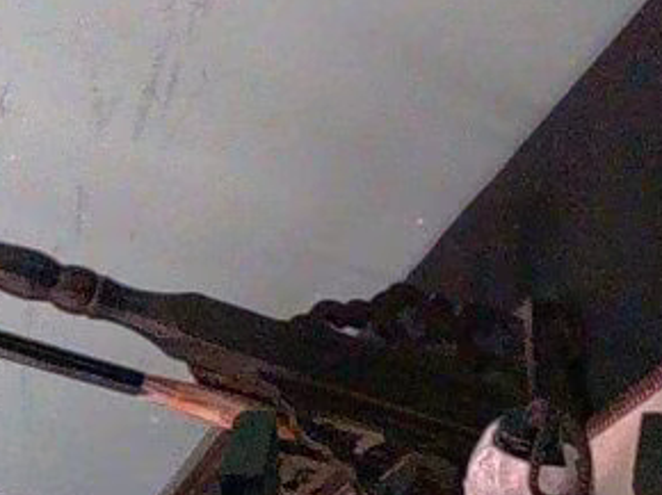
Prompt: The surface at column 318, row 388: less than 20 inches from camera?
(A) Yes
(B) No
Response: (A) Yes

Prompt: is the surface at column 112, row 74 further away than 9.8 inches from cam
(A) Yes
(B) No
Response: (A) Yes

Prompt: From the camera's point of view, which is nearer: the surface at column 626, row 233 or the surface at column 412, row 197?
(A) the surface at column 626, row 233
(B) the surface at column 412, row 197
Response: (A) the surface at column 626, row 233

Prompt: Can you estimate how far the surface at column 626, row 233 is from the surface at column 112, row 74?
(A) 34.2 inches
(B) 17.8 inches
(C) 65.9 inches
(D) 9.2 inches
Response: (D) 9.2 inches

